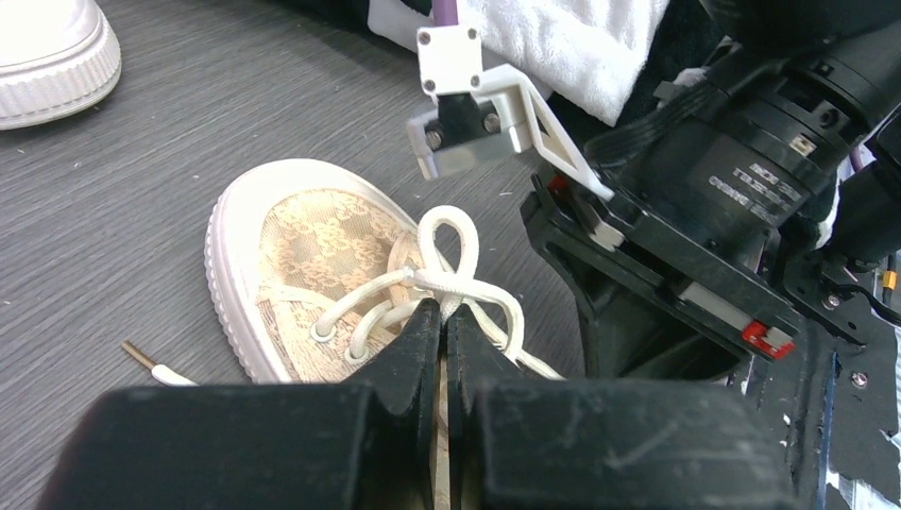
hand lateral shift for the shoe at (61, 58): Left 180mm
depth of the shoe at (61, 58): 213mm
